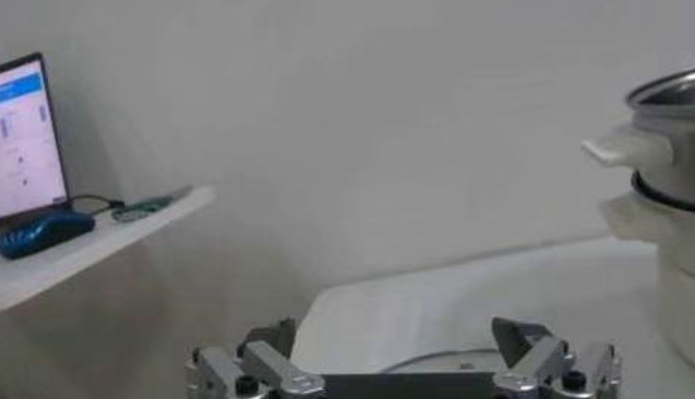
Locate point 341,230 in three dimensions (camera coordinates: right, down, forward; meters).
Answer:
(-0.009, 0.048, 0.770)

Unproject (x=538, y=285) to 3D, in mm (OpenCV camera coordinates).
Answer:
(233, 105, 589)

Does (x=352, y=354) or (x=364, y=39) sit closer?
(x=352, y=354)

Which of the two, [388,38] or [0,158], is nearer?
[388,38]

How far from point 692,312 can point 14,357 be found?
1.145 meters

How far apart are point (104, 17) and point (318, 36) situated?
342 millimetres

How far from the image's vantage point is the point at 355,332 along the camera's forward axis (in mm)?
608

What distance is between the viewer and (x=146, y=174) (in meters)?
0.823

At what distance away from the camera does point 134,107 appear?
2.621 feet

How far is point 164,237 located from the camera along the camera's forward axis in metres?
0.846

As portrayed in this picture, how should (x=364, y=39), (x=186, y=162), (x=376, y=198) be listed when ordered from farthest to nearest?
(x=186, y=162), (x=376, y=198), (x=364, y=39)

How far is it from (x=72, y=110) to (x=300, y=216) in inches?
16.42

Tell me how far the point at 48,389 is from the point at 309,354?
0.712 meters

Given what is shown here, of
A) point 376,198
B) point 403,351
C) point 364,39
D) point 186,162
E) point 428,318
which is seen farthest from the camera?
point 186,162

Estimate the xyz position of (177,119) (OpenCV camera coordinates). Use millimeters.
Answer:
(-265, -125, 787)

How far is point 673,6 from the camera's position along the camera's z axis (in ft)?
1.956

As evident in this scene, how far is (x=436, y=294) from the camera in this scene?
643 millimetres

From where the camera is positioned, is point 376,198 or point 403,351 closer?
point 403,351

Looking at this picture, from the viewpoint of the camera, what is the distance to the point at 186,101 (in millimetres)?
776

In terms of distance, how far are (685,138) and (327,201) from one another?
52.0 centimetres

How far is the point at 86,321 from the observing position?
930mm

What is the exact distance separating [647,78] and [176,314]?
0.820 meters

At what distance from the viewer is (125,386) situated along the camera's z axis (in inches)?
37.23
